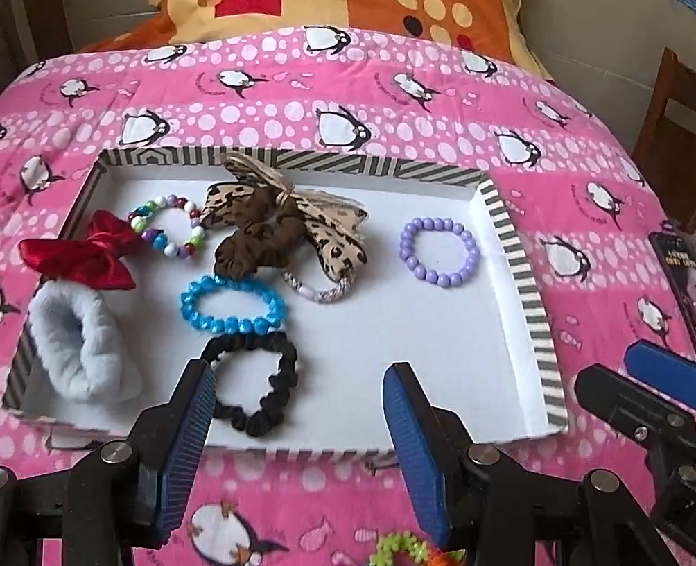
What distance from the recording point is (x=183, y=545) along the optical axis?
0.19 meters

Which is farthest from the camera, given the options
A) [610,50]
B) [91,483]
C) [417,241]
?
[610,50]

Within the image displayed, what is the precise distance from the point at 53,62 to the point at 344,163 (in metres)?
0.41

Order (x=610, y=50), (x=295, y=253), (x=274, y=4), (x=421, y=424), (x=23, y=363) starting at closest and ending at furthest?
(x=421, y=424)
(x=23, y=363)
(x=295, y=253)
(x=274, y=4)
(x=610, y=50)

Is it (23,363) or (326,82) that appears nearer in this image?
(23,363)

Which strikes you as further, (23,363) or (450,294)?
(450,294)

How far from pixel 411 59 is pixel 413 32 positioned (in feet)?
0.21

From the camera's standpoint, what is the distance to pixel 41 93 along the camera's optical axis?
0.36m

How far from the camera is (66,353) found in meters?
0.20

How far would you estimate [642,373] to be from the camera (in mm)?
164

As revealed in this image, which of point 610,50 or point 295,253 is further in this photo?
point 610,50

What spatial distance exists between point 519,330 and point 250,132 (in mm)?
290

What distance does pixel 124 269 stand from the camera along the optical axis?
230 mm

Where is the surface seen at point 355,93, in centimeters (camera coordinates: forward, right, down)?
(41.7, 1.2, -19.7)

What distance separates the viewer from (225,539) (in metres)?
0.19

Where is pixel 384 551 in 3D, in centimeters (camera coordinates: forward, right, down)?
(19.7, 2.4, 14.3)

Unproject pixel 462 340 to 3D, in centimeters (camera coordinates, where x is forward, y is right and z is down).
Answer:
(29.1, 8.0, 4.0)

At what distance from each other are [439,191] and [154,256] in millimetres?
242

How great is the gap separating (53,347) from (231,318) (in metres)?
0.11

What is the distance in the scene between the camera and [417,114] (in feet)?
1.38

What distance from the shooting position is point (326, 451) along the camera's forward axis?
19.9 centimetres

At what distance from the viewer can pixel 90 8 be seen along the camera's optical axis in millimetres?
573

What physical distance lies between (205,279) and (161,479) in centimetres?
21.7
